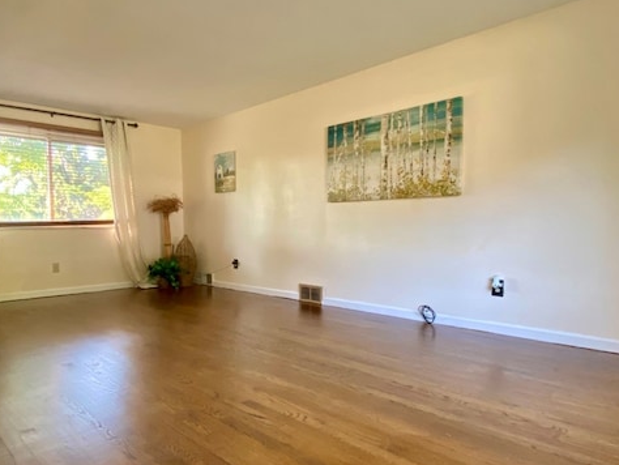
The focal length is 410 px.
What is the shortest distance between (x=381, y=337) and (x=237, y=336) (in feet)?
3.51

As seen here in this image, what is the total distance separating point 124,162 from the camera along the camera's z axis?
210 inches

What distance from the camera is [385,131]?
3668mm

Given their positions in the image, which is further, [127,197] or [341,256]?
[127,197]

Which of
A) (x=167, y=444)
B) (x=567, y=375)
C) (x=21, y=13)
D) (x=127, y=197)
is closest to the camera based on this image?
(x=167, y=444)

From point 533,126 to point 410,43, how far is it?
1.13 metres

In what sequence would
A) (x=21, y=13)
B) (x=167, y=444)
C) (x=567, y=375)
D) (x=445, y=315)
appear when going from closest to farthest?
(x=167, y=444) < (x=567, y=375) < (x=21, y=13) < (x=445, y=315)

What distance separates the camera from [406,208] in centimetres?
356

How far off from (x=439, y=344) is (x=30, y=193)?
15.5 ft

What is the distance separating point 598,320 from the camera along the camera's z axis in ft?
8.74

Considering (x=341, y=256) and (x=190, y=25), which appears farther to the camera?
(x=341, y=256)

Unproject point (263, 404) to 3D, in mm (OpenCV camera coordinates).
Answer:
(-215, 790, 1841)

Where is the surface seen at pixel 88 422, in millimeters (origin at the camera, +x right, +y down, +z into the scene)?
(-928, 796, 1653)

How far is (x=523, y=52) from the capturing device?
2.94 metres

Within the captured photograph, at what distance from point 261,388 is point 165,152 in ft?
15.6

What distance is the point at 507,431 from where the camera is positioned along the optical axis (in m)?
1.61

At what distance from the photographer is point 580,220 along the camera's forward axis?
2705 millimetres

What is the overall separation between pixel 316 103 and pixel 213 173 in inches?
77.4

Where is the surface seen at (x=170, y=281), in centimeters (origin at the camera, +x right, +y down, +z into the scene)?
(-187, 66, 539)

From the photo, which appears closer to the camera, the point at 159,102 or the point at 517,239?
the point at 517,239

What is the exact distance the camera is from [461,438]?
1555 millimetres

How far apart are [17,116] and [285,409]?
4.74 metres

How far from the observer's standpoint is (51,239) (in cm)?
486
